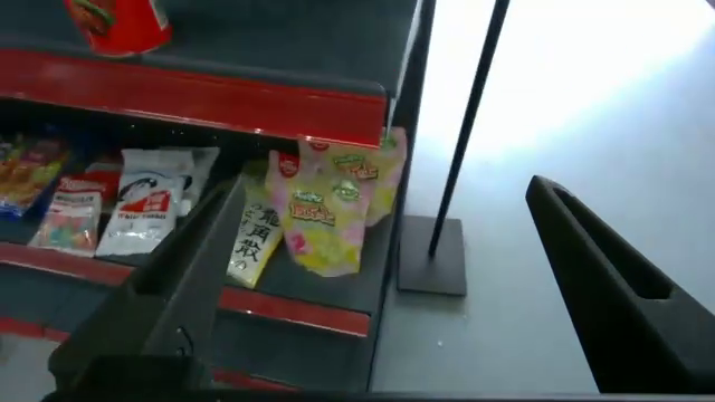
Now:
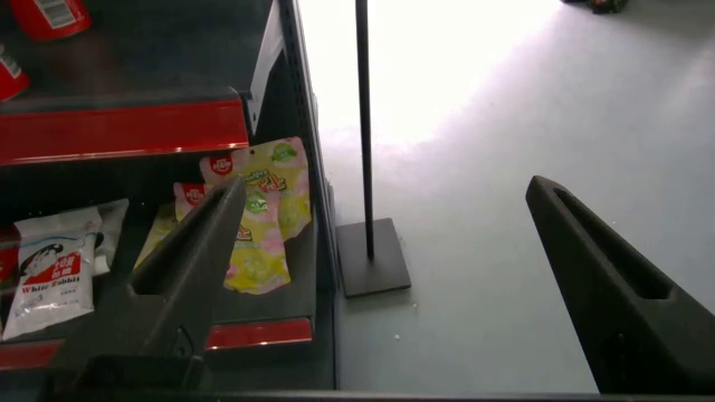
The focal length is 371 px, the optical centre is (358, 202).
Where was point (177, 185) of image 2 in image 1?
[273, 153]
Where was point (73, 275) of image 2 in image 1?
[160, 212]
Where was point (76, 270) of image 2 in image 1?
[164, 208]
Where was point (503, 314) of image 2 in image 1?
[559, 352]
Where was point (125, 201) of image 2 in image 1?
[217, 149]
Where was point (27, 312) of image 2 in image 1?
[118, 235]
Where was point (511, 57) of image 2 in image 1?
[638, 71]
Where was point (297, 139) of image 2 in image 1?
[402, 129]
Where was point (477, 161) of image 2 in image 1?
[569, 180]
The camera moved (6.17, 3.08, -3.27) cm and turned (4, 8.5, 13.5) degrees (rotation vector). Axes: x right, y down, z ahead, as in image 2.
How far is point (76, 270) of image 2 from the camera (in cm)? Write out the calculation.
Match in image 1: (164, 208)
Lens distortion: small
With the camera's turn undone = (164, 208) rotated by (-4, -8.5, -13.5) degrees = (97, 292)
Parallax in y = 292 - 270 = 22 px
Pixels from centre = 292 - 202 = 90 px
Depth = (focal length * move down - pixels from centre * move ahead) / parallax = (371 * 3.08 - 90 * (-3.27)) / 22 = (1142.68 - (-294.3)) / 22 = 1436.98 / 22 = 65.3 cm
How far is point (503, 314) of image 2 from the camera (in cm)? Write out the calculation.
Match in image 1: (559, 352)
Lens distortion: small
With the camera's turn undone = (559, 352) rotated by (-4, -8.5, -13.5) degrees = (527, 328)
Parallax in x = 527 - 503 = 24 px
Pixels from centre = 527 - 358 = 169 px
Depth = (focal length * move right - pixels from centre * move ahead) / parallax = (371 * 6.17 - 169 * (-3.27)) / 24 = (2289.07 - (-552.63)) / 24 = 2841.7 / 24 = 118.4 cm
